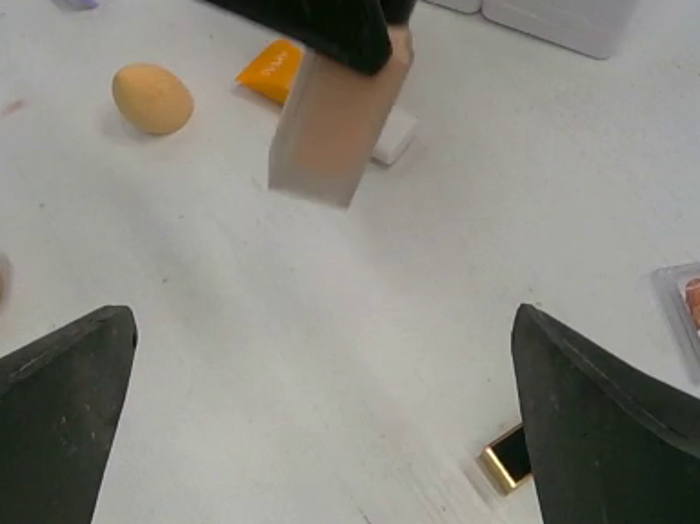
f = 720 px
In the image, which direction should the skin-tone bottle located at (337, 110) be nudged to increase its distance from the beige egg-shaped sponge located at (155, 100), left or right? right
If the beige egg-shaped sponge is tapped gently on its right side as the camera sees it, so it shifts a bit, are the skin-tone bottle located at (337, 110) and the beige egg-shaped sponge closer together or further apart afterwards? further apart
